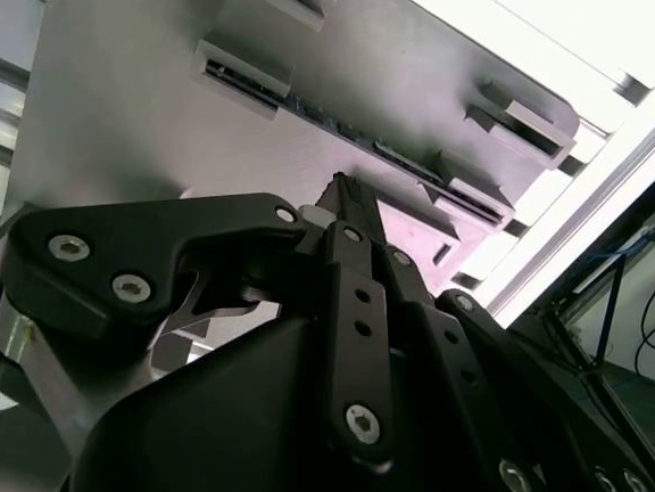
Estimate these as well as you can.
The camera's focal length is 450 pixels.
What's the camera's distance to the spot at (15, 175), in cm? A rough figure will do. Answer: 20 cm.
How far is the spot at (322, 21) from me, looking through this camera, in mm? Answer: 148 mm.
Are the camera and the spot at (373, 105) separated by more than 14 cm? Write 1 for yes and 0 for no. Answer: 1
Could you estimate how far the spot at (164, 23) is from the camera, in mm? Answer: 169 mm.
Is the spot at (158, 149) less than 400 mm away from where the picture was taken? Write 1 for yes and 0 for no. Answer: 1
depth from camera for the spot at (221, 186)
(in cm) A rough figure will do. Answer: 21 cm.
